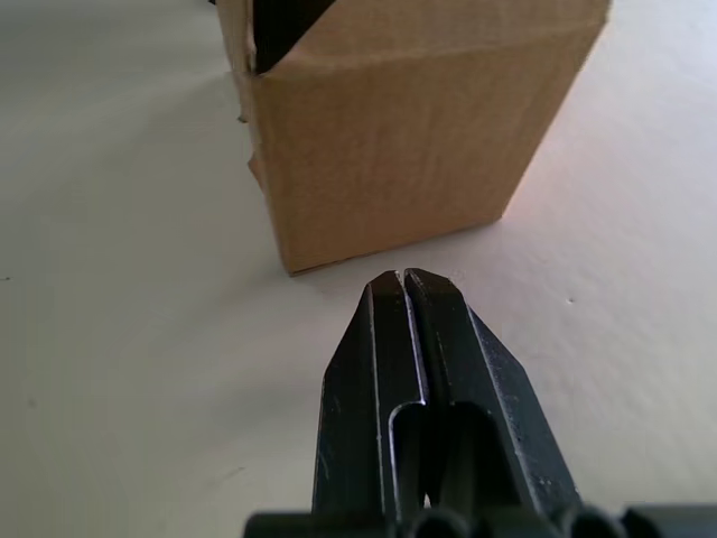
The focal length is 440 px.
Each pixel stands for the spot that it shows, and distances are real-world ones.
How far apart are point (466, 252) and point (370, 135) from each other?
0.054m

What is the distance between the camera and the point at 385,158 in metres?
0.096

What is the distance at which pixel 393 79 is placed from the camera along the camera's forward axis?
0.080 metres

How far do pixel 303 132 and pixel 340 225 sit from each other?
0.033 meters

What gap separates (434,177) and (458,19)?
0.038 metres

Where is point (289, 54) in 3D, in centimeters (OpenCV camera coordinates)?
(-1.1, -3.4, 7.1)

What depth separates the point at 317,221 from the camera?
0.351 ft

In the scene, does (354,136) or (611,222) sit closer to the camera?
(354,136)

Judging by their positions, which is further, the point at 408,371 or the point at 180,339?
the point at 180,339

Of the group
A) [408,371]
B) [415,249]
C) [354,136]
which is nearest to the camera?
[408,371]

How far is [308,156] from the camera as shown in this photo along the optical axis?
0.290 feet

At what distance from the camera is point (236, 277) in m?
0.117

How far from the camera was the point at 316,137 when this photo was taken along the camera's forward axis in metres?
0.085

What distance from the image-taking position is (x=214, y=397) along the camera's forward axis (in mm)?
100

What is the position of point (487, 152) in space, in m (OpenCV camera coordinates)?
(0.031, -0.027, 0.105)

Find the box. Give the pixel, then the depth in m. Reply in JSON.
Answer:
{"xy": [415, 135], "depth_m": 0.093}

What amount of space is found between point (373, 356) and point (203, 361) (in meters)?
0.055

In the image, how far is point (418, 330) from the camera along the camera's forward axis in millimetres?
72
